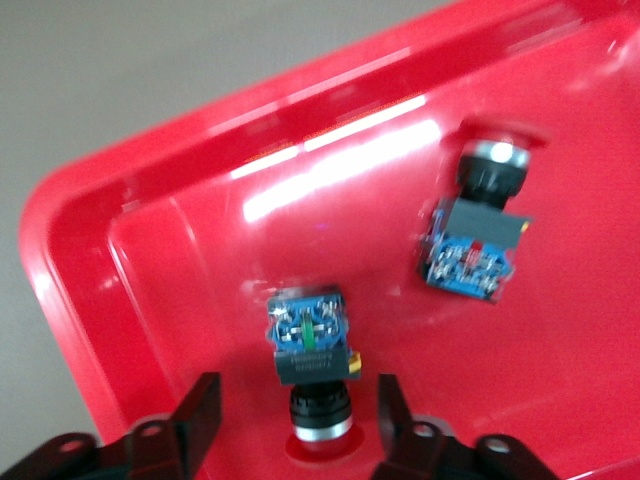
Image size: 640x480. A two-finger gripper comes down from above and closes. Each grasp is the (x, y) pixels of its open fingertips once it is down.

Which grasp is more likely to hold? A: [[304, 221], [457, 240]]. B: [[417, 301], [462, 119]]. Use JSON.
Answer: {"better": "B", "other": "finger_hits_object"}

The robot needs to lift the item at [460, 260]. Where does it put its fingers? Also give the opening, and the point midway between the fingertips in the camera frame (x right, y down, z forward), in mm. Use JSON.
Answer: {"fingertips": [[412, 198], [525, 233]], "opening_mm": 57, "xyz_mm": [70, -13, 185]}

